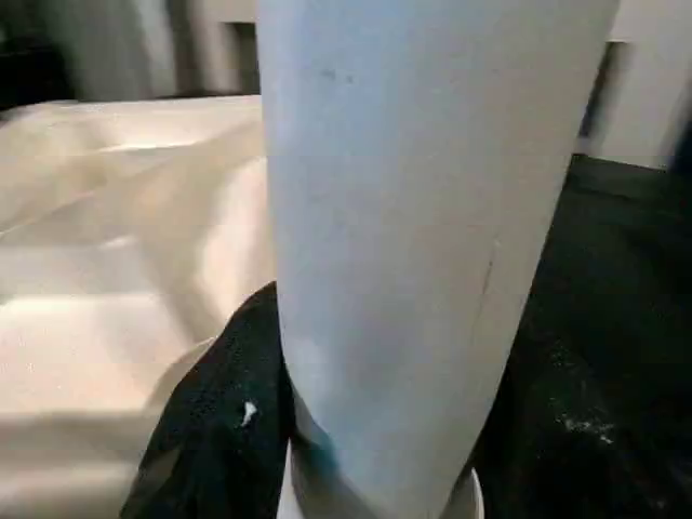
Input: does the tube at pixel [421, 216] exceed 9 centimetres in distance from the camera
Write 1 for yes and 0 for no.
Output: 0
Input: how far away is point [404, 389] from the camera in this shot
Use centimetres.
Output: around 6.1 centimetres
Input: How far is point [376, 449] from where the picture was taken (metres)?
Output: around 0.068 metres
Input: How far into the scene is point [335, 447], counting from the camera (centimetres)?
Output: around 7.0 centimetres
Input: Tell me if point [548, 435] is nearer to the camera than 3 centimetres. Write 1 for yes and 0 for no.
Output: 0
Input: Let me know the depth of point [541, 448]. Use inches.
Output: around 2.6 inches
